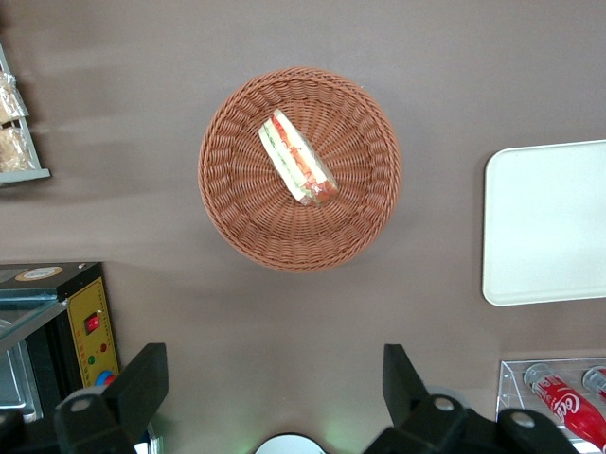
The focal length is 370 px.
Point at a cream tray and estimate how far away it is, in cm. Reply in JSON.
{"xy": [550, 221], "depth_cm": 59.9}
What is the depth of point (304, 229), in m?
0.593
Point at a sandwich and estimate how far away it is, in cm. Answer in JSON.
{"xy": [296, 159], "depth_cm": 47.5}
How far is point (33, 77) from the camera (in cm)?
55.2
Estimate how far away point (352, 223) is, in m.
0.578
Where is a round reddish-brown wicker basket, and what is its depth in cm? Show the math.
Pixel: (227, 189)
Opposite edges: (272, 72), (326, 268)
Apparent size = √((326 − 272)² + (268 − 72)²) = 203 px
Real size ≈ 29.2 cm
Depth = focal length × real size / apparent size = 370 × 29.2 / 203 = 53.2 cm
